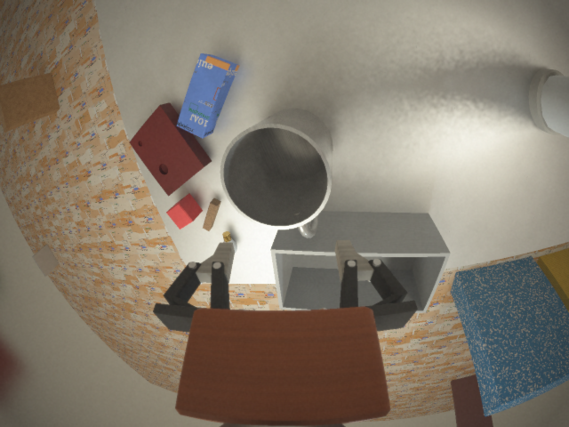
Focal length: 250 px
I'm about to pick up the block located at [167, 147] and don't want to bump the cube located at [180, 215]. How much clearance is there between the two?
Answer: 1.6 cm
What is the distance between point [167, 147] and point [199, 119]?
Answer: 6.8 cm
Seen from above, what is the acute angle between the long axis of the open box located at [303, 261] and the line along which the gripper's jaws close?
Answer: 3 deg
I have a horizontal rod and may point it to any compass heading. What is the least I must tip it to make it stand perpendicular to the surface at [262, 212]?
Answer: 0 deg
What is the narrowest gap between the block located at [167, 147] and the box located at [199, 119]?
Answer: 0.7 cm
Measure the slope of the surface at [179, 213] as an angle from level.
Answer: 1 deg
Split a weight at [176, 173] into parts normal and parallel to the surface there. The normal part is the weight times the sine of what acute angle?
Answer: 90 deg
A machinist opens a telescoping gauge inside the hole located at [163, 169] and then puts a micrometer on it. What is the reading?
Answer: 1.7 cm
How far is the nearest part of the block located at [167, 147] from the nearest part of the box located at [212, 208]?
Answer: 4.3 cm
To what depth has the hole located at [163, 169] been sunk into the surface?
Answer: 0.6 cm
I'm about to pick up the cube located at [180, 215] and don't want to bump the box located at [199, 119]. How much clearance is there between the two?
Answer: 10.2 cm
